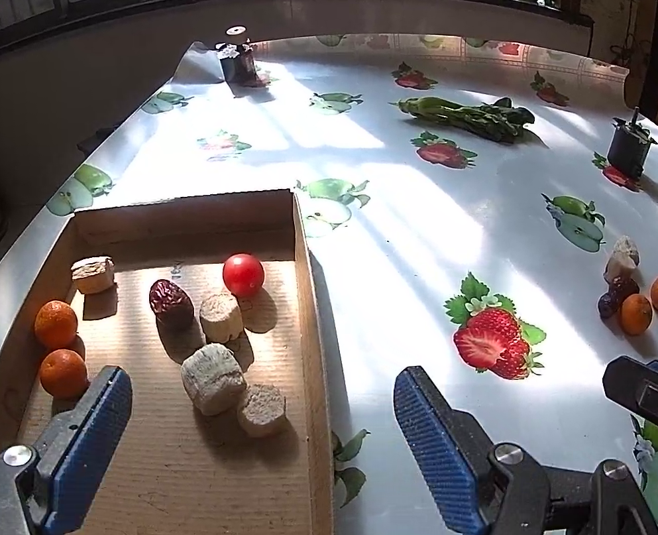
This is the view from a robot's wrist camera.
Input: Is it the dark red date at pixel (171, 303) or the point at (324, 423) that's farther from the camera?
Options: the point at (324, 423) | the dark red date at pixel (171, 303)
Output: the dark red date at pixel (171, 303)
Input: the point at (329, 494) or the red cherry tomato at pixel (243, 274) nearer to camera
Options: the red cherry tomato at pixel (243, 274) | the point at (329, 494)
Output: the point at (329, 494)
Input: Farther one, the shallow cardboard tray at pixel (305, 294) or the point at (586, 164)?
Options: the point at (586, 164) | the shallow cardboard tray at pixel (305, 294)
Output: the point at (586, 164)
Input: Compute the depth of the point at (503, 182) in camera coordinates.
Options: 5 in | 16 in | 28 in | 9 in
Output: 16 in
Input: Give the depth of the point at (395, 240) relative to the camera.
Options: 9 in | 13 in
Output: 13 in
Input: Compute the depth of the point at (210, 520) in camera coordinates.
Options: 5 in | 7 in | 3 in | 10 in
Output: 7 in
